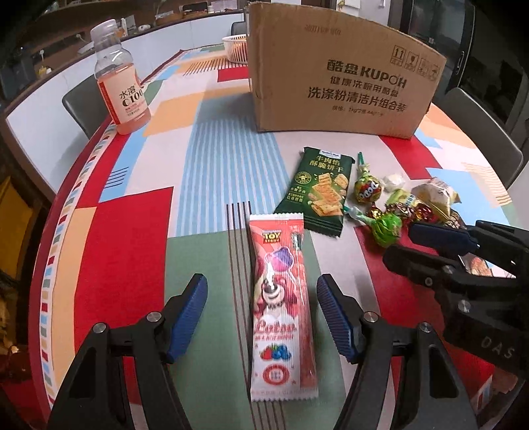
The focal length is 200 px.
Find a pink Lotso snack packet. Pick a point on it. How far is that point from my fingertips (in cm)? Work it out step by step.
Where the fingertips would meet: pixel (261, 278), depth ~ 13.1 cm
Pink Lotso snack packet: pixel (282, 306), depth ~ 11.2 cm
Ahead = object depth - fingertip depth = 11.2 - 13.1 = -1.9 cm
Right of the fingertips ~ 1.2 cm
Down from the fingertips ~ 1.3 cm
Distance = sqrt(ahead**2 + right**2 + down**2) = sqrt((-1.9)**2 + 1.2**2 + 1.3**2) = 2.6 cm
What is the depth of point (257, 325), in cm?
10.8
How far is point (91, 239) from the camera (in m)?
0.147
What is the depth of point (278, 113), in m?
0.194
